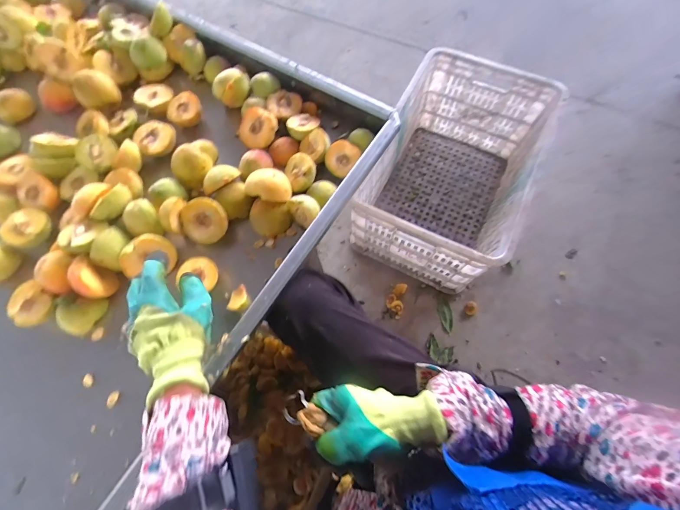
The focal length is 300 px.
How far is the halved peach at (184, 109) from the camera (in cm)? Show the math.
Opposite edges: (185, 90), (185, 128)
True size ≈ 6.7 cm
Size in pixels = 128 - 90 = 38 px
Distance from the camera = focal length × true size / size in pixels = 300 × 6.7 / 38 = 52.9 cm
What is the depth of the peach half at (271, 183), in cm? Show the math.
Opposite edges: (244, 185), (291, 185)
True size ≈ 7.0 cm
Size in pixels = 291 - 244 = 47 px
Distance from the camera = focal length × true size / size in pixels = 300 × 7.0 / 47 = 44.7 cm
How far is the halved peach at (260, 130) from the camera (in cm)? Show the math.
Opposite edges: (258, 106), (258, 149)
True size ≈ 7.5 cm
Size in pixels = 149 - 106 = 43 px
Distance from the camera = focal length × true size / size in pixels = 300 × 7.5 / 43 = 52.3 cm
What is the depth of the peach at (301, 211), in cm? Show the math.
Opposite edges: (290, 199), (315, 218)
True size ≈ 4.8 cm
Size in pixels = √((315 - 290)² + (218 - 199)²) = 31 px
Distance from the camera = focal length × true size / size in pixels = 300 × 4.8 / 31 = 46.5 cm
